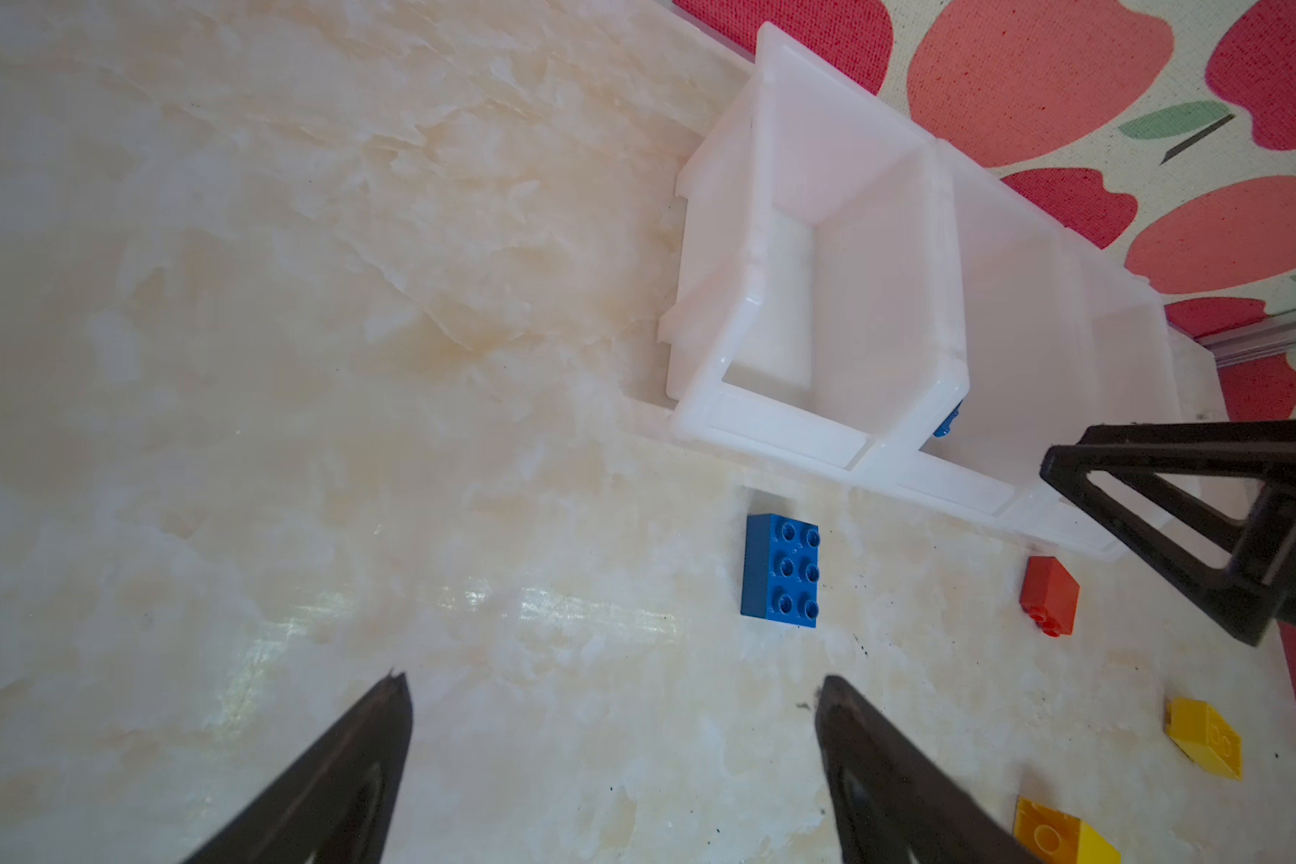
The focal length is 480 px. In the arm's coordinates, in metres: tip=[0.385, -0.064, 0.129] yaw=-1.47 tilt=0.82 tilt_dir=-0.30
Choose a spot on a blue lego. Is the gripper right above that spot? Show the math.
Blue lego: at (783, 541)
Where the gripper would land: (497, 632)
Gap right in the image ≈ 0.135 m
Gap up in the image ≈ 0.036 m
Image right, in the arm's axes = (cos(yaw), sin(yaw)) = (cos(-1.47), sin(-1.47)) = (0.101, -0.995)
Image up, in the arm's axes = (-sin(yaw), cos(yaw)) = (0.995, 0.101)
Move = gap right × image right + gap up × image up = 0.135 × (0.101, -0.995) + 0.036 × (0.995, 0.101) = (0.049, -0.131) m
New position = tip + move = (0.385, -0.064) + (0.049, -0.131) = (0.434, -0.195) m
Length of the move = √(0.049² + (-0.131)²) = 0.140 m
Lined up (within 0.02 m)? 0.140 ≥ 0.02, so no
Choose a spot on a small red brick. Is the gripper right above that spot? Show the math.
Small red brick: at (1047, 589)
Where the gripper would land: (497, 632)
Gap right in the image ≈ 0.371 m
Gap up in the image ≈ 0.009 m
Image right, in the arm's axes = (cos(yaw), sin(yaw)) = (cos(-1.47), sin(-1.47)) = (0.101, -0.995)
Image up, in the arm's axes = (-sin(yaw), cos(yaw)) = (0.995, 0.101)
Move = gap right × image right + gap up × image up = 0.371 × (0.101, -0.995) + 0.009 × (0.995, 0.101) = (0.046, -0.368) m
New position = tip + move = (0.385, -0.064) + (0.046, -0.368) = (0.431, -0.432) m
Length of the move = √(0.046² + (-0.368)²) = 0.371 m
Lined up (within 0.02 m)? 0.371 ≥ 0.02, so no
